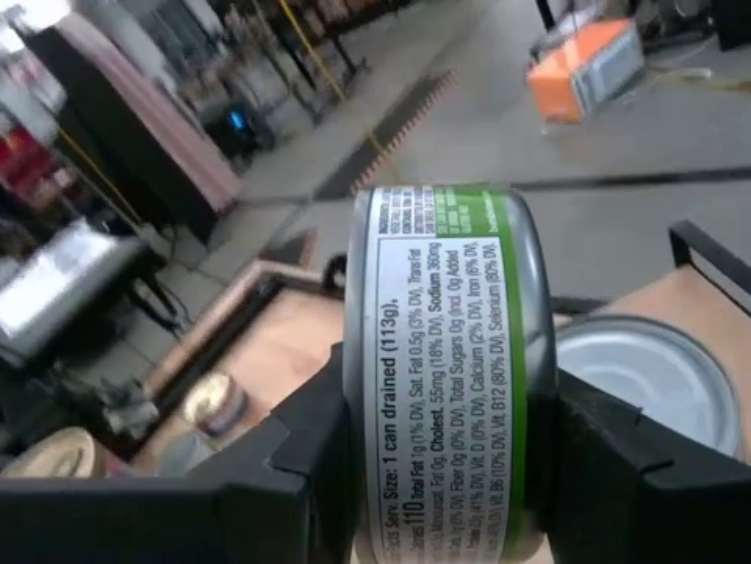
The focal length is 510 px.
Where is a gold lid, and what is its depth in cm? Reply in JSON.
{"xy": [208, 397], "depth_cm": 69.8}
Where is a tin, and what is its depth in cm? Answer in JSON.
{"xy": [449, 337], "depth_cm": 8.3}
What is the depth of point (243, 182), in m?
4.791
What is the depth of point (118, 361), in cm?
299.7
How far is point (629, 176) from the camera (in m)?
2.012
